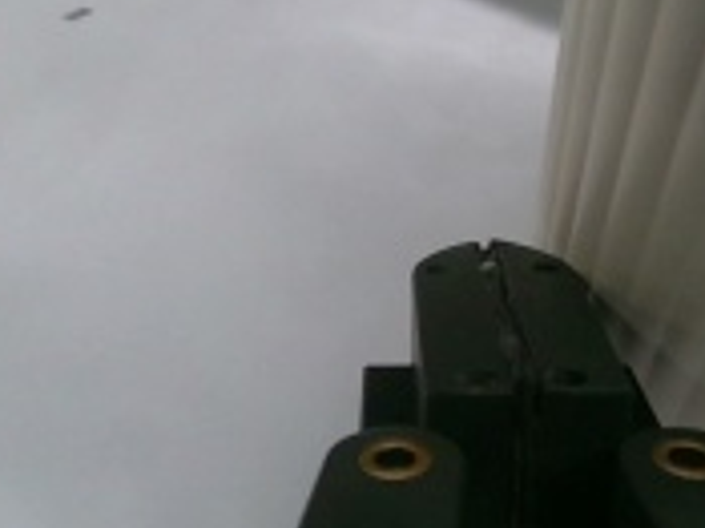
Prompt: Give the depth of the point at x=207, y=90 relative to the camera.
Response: 0.192 m

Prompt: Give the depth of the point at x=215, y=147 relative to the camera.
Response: 0.183 m

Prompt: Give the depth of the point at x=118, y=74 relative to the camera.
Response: 0.198 m

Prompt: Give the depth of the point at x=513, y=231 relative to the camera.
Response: 0.164 m

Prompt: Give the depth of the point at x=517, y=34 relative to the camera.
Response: 0.193 m

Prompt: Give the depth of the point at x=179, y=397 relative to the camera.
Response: 0.153 m

